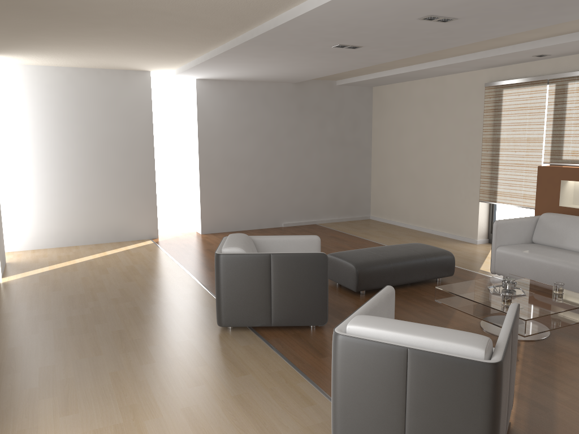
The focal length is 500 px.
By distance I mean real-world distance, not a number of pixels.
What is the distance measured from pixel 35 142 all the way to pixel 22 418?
204 inches

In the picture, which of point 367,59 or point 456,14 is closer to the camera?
point 456,14

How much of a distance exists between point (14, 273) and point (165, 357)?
335 centimetres

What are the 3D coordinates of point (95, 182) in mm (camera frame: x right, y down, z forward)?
(-2904, -511, 7496)

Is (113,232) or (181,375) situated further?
(113,232)

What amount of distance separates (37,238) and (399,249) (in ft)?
16.9

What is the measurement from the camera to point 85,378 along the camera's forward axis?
3.32 m

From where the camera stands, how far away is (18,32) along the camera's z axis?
4837 millimetres

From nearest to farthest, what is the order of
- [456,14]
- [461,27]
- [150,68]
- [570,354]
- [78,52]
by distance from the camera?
[570,354], [456,14], [461,27], [78,52], [150,68]

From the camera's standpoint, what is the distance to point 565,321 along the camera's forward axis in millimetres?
3785

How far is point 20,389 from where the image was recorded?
3.18 metres

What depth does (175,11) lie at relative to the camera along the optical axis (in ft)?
13.4

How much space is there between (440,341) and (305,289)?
6.38 ft

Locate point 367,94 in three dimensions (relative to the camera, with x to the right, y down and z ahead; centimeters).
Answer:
(147, -230, 939)

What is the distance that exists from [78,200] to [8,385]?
15.0 feet

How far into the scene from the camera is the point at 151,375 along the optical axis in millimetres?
3356

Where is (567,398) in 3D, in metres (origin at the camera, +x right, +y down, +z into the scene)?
(1.68, 1.09, 3.03)

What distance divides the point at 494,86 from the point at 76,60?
18.5 ft

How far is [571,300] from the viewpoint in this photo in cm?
390

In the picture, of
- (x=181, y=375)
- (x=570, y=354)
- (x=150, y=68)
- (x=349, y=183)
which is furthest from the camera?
(x=349, y=183)

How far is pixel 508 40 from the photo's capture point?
5.43m

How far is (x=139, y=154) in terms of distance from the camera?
7.72m

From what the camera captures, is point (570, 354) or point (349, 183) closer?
point (570, 354)
